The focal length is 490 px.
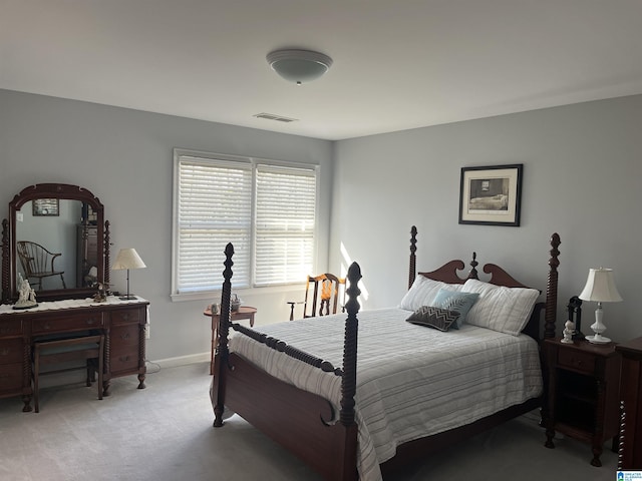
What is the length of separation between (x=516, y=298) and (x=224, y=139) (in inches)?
127

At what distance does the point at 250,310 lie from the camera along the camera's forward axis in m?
4.96

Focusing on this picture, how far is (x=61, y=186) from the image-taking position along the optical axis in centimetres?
422

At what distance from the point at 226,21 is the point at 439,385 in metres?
2.38

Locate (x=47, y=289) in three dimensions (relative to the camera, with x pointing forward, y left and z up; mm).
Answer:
(4227, 2349, -418)

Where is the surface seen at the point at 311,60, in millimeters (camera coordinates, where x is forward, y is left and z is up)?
(2811, 54, 1029)

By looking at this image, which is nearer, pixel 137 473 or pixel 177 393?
pixel 137 473

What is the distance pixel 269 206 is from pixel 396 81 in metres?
2.56

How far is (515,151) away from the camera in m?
4.20

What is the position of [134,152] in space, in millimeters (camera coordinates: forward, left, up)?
(4629, 1751, 826)

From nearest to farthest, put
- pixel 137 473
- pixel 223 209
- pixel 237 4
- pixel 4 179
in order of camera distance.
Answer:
pixel 237 4 → pixel 137 473 → pixel 4 179 → pixel 223 209

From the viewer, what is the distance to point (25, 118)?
4.06 m

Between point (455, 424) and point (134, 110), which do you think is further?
point (134, 110)

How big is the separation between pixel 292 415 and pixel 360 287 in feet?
9.02

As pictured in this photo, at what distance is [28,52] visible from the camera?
2.96 meters

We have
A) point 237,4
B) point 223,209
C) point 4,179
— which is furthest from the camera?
point 223,209

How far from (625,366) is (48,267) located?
4.24 m

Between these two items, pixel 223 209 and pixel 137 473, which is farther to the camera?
pixel 223 209

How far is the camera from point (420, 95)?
147 inches

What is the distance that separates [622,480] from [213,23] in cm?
277

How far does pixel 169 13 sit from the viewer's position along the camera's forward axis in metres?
2.31

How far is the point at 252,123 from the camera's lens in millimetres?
5074

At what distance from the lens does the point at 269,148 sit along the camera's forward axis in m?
5.48
